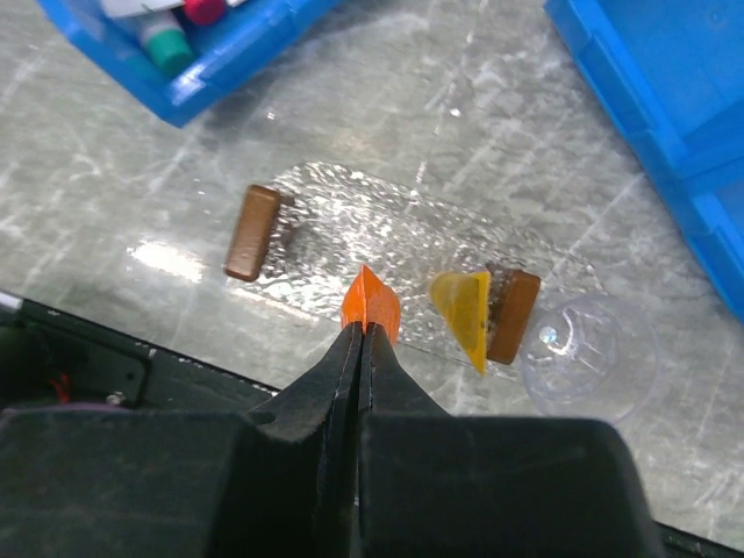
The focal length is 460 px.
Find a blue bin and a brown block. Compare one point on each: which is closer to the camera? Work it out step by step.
Blue bin: pixel (659, 61), depth ~ 34.1 cm
Brown block: pixel (249, 247), depth ~ 28.2 cm
Comparison: 28.2 < 34.1
Answer: brown block
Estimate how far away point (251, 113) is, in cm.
35.4
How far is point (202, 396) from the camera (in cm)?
37.6
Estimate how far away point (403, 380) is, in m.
0.09
